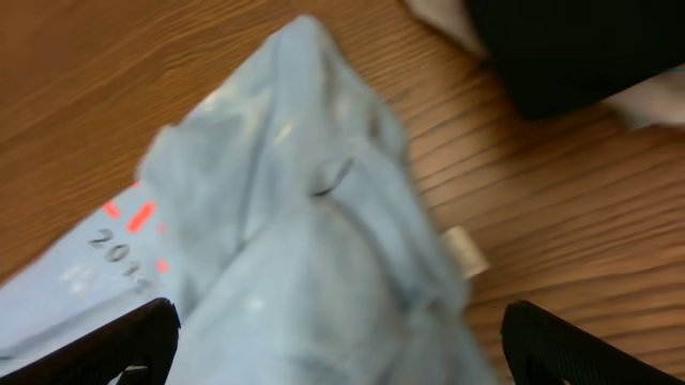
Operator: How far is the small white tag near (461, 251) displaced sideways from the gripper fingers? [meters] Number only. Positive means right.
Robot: +0.064
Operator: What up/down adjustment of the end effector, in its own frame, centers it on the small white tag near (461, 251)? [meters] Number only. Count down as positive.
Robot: +0.033
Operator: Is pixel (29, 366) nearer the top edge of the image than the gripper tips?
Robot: no
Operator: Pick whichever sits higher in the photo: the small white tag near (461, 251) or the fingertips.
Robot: the small white tag near (461, 251)
